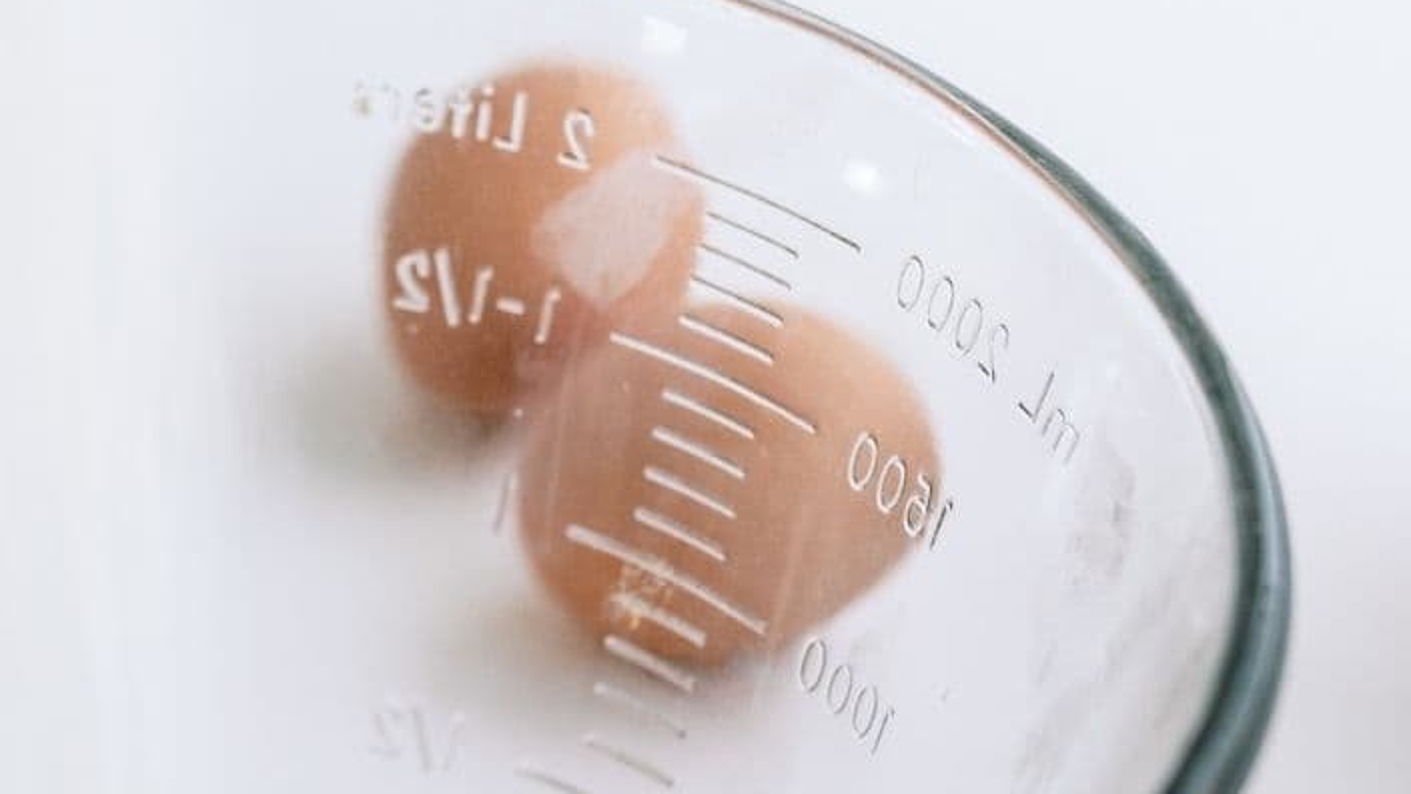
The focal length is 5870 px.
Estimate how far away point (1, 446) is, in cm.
64.2
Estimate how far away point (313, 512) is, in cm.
72.2
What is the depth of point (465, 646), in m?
0.706
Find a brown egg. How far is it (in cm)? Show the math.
Pixel: (724, 480)
Edge pixels: (522, 530), (932, 430)
Span in the image = √((932 − 522)² + (530 − 430)²) = 422 px
Actual span ≈ 4.9 cm
Depth = focal length × actual span / span in the image = 5870 × 4.9 / 422 = 68.2 cm
